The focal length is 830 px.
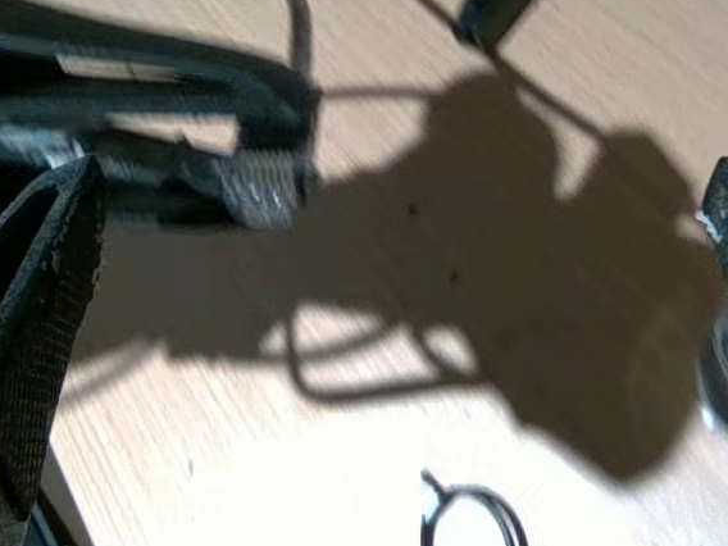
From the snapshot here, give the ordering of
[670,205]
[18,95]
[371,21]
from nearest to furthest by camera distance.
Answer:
1. [18,95]
2. [670,205]
3. [371,21]

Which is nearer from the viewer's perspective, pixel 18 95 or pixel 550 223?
pixel 18 95

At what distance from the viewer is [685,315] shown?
1.050 feet

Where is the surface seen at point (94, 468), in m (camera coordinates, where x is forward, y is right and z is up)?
(0.416, -0.136, -0.097)

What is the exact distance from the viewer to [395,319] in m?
0.369

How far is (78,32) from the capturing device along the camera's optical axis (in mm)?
128

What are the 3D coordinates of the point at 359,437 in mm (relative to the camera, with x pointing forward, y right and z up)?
(361, -3, -70)

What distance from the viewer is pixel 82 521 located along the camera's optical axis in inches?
16.15

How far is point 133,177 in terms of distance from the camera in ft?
0.435

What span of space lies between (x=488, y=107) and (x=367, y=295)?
0.104 m

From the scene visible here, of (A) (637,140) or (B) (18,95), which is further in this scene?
(A) (637,140)

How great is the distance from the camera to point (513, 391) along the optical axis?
339mm

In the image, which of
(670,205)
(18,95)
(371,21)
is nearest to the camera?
(18,95)

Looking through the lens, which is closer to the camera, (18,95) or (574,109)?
(18,95)

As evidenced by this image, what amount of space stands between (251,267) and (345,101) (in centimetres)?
9.6

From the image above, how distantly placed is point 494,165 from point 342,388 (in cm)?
12.0

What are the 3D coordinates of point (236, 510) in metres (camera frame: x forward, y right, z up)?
(0.376, -0.058, -0.105)

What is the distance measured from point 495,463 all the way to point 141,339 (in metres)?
0.195

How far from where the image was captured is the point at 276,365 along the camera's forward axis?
15.28 inches

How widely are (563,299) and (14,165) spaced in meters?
0.247

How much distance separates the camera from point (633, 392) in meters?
0.321

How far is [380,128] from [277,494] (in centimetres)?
17.6

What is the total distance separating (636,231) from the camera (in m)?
0.337
